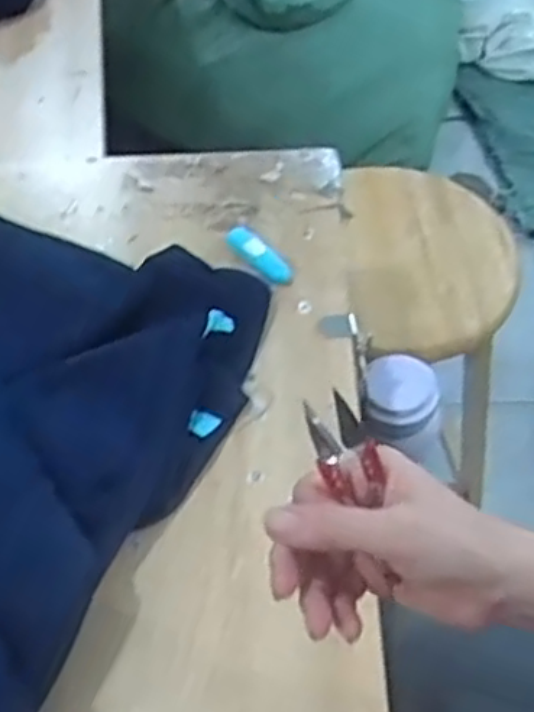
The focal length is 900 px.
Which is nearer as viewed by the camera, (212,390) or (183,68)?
(212,390)

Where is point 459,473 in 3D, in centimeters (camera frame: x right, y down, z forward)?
(26.7, 16.4, 127.9)

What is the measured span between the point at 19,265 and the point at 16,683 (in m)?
0.34

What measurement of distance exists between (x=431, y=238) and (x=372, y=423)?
0.32 metres

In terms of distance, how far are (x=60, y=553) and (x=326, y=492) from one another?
0.596 feet

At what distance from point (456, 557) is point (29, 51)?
2.628 feet

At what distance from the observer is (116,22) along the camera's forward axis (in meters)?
1.50

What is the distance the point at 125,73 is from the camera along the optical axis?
1.57 metres

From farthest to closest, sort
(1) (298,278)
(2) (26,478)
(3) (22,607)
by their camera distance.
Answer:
(1) (298,278)
(2) (26,478)
(3) (22,607)

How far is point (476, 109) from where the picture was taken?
6.712 ft

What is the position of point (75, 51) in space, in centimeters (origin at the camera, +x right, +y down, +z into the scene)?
(-21.0, -33.5, 97.2)

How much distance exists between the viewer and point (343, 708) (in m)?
0.51

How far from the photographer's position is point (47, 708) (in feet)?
1.71

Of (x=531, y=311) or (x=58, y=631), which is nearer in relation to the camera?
(x=58, y=631)

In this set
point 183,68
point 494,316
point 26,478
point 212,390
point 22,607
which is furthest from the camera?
point 183,68

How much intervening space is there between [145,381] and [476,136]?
4.939ft

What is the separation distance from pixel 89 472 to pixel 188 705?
151 mm

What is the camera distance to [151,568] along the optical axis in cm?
57.0

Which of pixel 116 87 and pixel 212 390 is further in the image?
pixel 116 87

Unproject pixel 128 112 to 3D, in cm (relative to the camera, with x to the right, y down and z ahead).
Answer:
(-25.4, -44.5, 162.1)

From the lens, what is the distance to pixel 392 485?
1.343 ft

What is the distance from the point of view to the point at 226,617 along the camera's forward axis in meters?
0.55

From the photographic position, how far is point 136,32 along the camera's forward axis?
1524 millimetres
